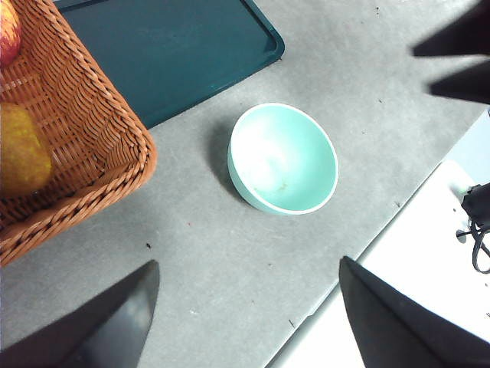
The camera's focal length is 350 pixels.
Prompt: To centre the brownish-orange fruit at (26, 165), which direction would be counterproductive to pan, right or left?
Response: Right

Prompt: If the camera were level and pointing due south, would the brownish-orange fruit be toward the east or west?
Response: East

